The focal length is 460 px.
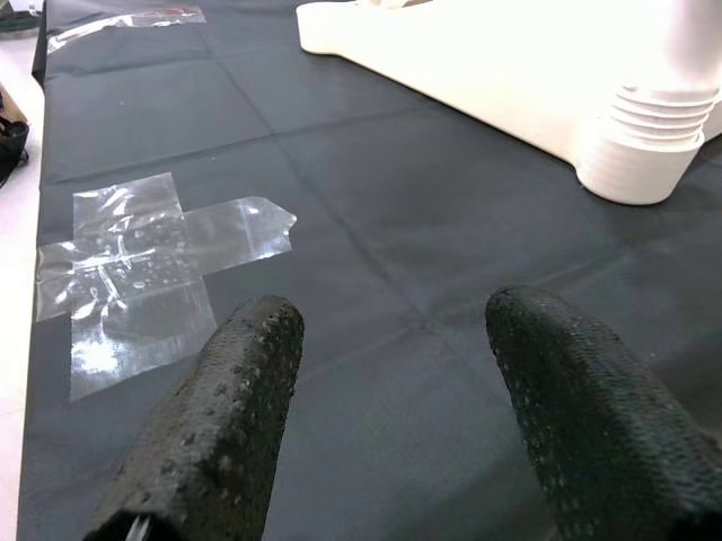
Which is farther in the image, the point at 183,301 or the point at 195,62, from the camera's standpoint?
the point at 195,62

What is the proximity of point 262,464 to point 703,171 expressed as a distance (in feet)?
1.08

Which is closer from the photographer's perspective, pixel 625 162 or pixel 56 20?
pixel 625 162

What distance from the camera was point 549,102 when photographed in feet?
0.96

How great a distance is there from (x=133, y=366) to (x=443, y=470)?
0.12 m

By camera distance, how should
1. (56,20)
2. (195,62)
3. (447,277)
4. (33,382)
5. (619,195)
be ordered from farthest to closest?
(56,20) → (195,62) → (619,195) → (447,277) → (33,382)

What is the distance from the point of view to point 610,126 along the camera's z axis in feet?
0.81

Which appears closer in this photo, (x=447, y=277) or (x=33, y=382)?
(x=33, y=382)

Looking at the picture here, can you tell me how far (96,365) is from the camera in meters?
0.17

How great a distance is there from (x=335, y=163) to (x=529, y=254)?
131 millimetres

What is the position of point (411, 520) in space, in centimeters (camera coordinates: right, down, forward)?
(1.3, 7.5, 13.3)

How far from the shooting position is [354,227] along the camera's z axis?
9.39 inches

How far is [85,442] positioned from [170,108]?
0.26 m

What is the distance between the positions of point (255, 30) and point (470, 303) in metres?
0.41

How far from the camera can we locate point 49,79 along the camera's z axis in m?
0.37

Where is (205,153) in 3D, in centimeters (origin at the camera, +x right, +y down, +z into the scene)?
(-10.4, -7.4, 29.0)

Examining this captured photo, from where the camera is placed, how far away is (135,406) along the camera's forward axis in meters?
0.16

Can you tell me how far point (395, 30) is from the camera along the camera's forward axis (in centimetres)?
37.4

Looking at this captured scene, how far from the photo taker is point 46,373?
0.17 m

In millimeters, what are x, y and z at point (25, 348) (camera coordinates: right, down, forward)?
(-137, 32, 179)

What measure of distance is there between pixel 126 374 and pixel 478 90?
0.29 m

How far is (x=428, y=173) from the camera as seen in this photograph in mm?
280

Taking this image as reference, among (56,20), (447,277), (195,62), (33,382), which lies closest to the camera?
(33,382)
